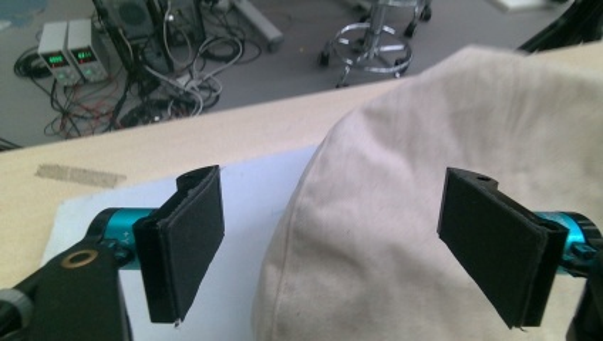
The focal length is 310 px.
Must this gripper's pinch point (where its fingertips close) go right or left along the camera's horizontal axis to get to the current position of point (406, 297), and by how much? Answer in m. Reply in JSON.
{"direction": "right", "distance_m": 0.030}

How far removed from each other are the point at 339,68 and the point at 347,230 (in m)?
1.358

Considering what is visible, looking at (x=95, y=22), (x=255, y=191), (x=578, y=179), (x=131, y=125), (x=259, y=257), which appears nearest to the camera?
(x=578, y=179)

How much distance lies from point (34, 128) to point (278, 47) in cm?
102.4

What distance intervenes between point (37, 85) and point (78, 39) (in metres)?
0.284

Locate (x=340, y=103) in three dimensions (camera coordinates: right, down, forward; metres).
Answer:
(0.037, -0.064, 0.293)

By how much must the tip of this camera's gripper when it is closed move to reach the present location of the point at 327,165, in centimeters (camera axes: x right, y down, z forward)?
(0.2, -1.0, 2.2)

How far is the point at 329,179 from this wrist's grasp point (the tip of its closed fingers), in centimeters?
2.0

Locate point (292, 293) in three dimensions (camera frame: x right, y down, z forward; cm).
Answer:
(-0.4, 4.8, 11.9)

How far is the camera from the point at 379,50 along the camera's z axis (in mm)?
1393

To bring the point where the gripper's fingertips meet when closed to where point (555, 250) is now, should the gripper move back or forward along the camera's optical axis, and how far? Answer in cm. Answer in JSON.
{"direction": "back", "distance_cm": 5.1}

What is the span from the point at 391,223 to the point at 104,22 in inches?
50.55

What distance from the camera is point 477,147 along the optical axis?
0.148m

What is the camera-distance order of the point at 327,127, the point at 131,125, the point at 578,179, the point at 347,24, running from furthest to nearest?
the point at 347,24 → the point at 131,125 → the point at 327,127 → the point at 578,179

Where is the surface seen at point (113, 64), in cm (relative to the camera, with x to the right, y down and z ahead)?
(-83.3, -46.7, 135.4)

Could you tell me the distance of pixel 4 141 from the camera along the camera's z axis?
107.7cm

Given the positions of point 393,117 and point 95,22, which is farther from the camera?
point 95,22

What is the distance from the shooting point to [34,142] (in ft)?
3.565

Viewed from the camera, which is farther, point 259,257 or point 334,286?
point 259,257

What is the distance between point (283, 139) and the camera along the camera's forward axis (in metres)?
0.258

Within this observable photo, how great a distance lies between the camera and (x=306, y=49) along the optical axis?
1.468 m

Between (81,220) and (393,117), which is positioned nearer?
(393,117)

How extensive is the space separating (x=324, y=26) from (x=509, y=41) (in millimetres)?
959

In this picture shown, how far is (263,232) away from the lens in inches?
7.60

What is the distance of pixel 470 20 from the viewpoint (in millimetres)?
1689

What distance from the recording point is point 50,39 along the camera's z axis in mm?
1161

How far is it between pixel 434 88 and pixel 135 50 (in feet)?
4.222
